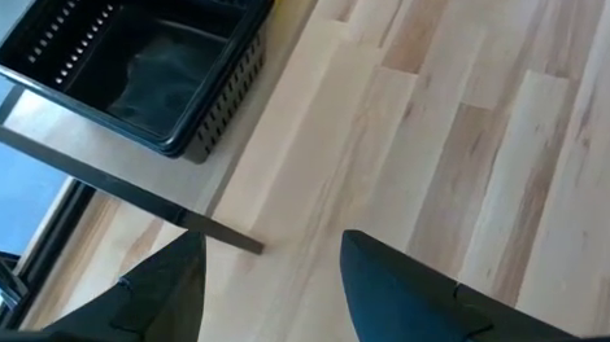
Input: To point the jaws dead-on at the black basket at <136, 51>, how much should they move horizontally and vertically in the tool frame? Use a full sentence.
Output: The sideways and vertical offset from the gripper's axis to the black basket at <136, 51> is 8.8 centimeters left and 3.8 centimeters up.
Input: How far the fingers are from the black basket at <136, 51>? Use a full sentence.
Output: The gap from the gripper tips to the black basket at <136, 51> is around 24.0 centimeters.
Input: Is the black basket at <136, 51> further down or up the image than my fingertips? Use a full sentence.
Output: In the image, the black basket at <136, 51> appears further up.
